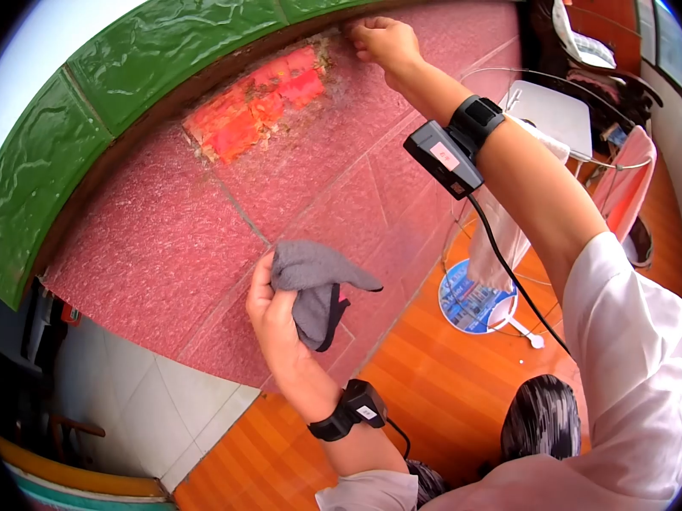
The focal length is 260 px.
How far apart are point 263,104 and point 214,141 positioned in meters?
0.063

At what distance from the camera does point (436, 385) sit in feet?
2.067

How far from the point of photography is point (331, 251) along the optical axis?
0.264 meters

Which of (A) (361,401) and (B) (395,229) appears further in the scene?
(B) (395,229)

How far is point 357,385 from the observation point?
25.9cm

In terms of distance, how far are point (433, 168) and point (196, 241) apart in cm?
23.2

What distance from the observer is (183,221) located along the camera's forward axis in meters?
0.219

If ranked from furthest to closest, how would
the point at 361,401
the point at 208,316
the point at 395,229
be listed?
the point at 395,229 → the point at 208,316 → the point at 361,401

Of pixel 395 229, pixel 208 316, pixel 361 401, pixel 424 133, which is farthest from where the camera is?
pixel 395 229

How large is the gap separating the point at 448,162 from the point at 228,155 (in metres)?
0.199

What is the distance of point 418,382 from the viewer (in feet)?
2.138

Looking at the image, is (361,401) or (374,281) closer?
(361,401)

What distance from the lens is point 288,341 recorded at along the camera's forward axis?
235mm

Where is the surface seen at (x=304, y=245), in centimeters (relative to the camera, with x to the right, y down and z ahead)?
(-3.4, -0.9, 24.1)

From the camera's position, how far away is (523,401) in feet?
0.938

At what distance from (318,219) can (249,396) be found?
28.16 inches

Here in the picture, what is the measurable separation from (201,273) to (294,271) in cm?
11.5

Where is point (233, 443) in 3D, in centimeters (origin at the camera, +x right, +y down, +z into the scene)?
(-37.4, 63.9, 67.0)

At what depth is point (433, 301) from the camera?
30.62 inches

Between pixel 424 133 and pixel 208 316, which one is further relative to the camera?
pixel 208 316

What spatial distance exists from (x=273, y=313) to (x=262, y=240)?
0.345 feet

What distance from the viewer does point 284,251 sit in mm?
227

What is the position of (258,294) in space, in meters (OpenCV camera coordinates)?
(-0.082, 0.039, 0.250)
